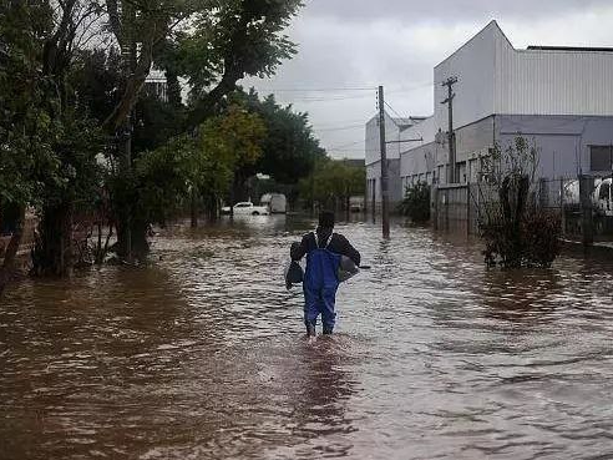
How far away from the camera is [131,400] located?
6966 mm

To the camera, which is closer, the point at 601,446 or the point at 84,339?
the point at 601,446

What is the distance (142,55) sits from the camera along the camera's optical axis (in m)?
18.8

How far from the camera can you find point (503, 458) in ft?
18.0

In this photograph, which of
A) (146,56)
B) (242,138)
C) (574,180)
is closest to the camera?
(146,56)

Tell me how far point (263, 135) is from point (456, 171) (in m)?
14.9

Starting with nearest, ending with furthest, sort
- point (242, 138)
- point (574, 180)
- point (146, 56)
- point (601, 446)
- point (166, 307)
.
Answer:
1. point (601, 446)
2. point (166, 307)
3. point (146, 56)
4. point (574, 180)
5. point (242, 138)

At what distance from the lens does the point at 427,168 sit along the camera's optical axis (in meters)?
60.7

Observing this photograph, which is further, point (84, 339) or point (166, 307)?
point (166, 307)

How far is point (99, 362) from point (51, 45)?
8.54 metres

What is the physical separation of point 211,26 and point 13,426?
686 inches

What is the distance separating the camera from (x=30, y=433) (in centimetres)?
599

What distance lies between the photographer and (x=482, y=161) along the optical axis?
24037mm

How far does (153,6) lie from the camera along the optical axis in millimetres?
14850

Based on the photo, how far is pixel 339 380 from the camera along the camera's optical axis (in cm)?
773

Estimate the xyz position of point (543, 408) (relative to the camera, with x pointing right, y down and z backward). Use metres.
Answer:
(1.80, 1.35, -6.70)

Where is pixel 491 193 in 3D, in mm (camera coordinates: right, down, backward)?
(4949, -967, -23650)

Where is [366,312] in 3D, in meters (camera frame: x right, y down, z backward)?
(0.84, 1.14, -12.27)

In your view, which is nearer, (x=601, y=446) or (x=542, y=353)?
(x=601, y=446)

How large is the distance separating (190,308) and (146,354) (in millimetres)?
3760

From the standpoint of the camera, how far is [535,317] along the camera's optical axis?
11.8 metres

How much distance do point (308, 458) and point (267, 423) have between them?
34.0 inches

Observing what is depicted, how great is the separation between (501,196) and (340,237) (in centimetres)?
942
